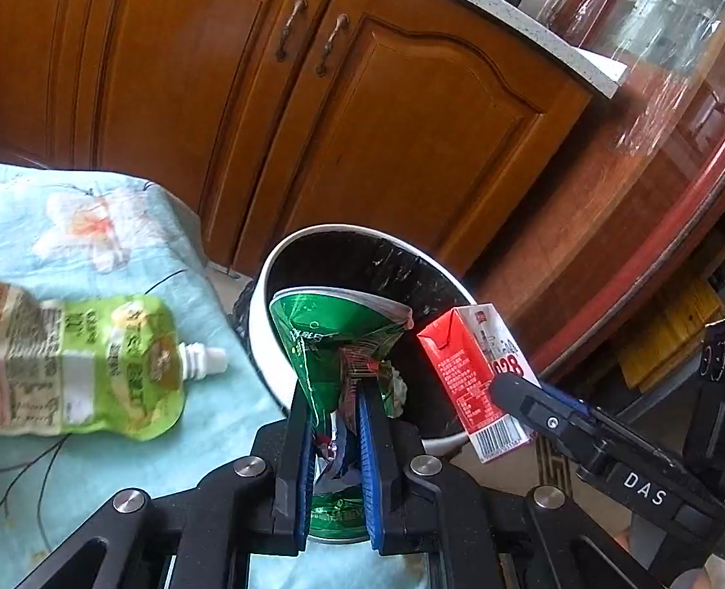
Operator: please estimate depth for the crumpled green bag
Robot: 11.4 cm.
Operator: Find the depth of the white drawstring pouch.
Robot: I'd need a view that shows the white drawstring pouch, and this one doesn't.
Operator: Do you have the green spout pouch in sight?
Robot: Yes.
Operator: Report the depth value at the point at (16, 355).
Robot: 14.0 cm.
Operator: Camera-to-floral cloth located at (8, 208) range?
Robot: 21.2 cm.
